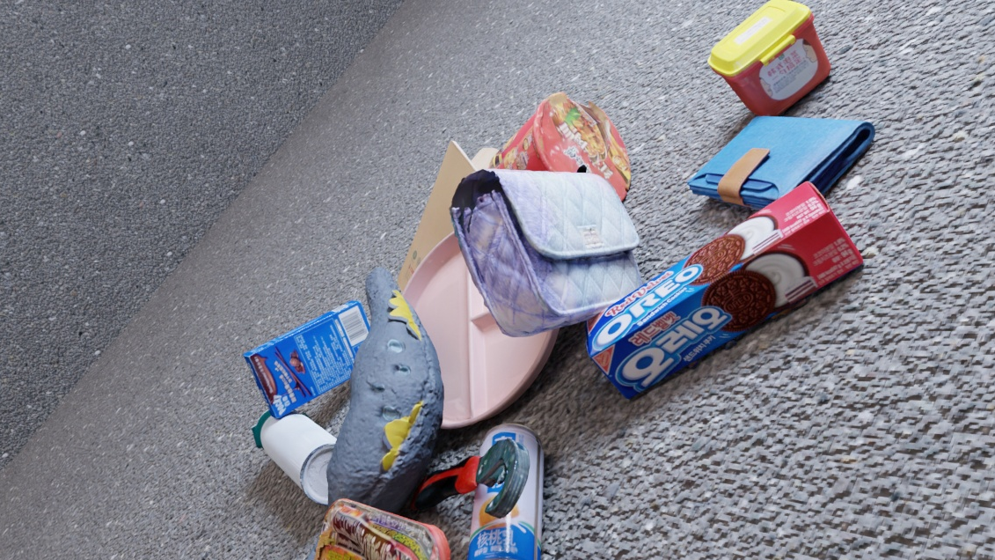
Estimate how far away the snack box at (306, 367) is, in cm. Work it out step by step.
Edges: (256, 385), (369, 329)
True size across the view ≈ 15.3 cm
Apparent size = √((369 - 256)² + (385 - 329)²) = 126 px
Focal length ≈ 810 px
Distance = focal length · true size / apparent size = 810 · 15.3 / 126 = 98.4 cm
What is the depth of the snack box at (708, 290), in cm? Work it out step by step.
Edges: (601, 370), (839, 221)
True size across the view ≈ 21.7 cm
Apparent size = √((839 - 601)² + (370 - 221)²) = 281 px
Distance = focal length · true size / apparent size = 810 · 21.7 / 281 = 62.6 cm
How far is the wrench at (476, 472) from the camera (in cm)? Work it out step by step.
Edges: (412, 511), (527, 451)
True size across the view ≈ 10.3 cm
Apparent size = √((527 - 412)² + (511 - 451)²) = 130 px
Distance = focal length · true size / apparent size = 810 · 10.3 / 130 = 64.2 cm
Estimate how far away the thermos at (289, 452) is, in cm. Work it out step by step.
Edges: (253, 427), (328, 502)
True size across the view ≈ 12.3 cm
Apparent size = √((328 - 253)² + (502 - 427)²) = 106 px
Distance = focal length · true size / apparent size = 810 · 12.3 / 106 = 94.0 cm
